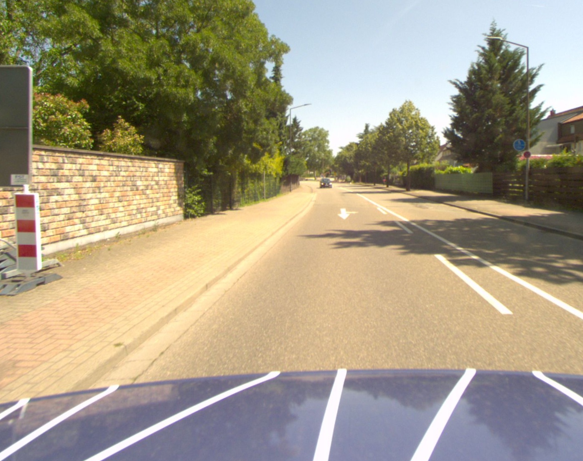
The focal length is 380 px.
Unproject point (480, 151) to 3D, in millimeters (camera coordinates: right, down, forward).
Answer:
(11811, -4867, 21900)

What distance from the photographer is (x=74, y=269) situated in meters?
7.34

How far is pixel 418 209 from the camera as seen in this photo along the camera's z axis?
18.6 meters

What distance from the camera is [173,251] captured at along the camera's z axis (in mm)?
8754

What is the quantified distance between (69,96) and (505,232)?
1432 centimetres

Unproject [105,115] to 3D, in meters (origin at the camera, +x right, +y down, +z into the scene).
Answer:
(-6.20, -3.96, 13.47)

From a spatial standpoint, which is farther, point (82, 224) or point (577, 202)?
point (577, 202)

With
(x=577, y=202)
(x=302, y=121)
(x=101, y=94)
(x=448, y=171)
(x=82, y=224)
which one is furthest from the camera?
(x=302, y=121)

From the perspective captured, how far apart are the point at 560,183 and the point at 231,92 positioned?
17.0 meters

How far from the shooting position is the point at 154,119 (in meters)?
12.9

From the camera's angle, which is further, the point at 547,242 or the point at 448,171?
the point at 448,171

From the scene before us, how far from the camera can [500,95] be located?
19.6 metres

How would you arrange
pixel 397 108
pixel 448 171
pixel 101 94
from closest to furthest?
1. pixel 101 94
2. pixel 448 171
3. pixel 397 108

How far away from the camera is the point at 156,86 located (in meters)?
12.4

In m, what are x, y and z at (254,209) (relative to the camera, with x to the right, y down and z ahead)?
(-1.62, -1.04, 18.53)

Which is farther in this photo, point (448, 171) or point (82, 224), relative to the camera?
point (448, 171)

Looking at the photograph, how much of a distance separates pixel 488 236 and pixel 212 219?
952 centimetres

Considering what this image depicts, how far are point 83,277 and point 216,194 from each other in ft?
33.3

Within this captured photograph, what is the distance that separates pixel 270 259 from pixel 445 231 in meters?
5.74

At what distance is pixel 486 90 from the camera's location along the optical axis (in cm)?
2181

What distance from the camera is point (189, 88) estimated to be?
12014 mm

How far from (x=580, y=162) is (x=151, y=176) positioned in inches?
652

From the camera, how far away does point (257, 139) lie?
50.2 ft
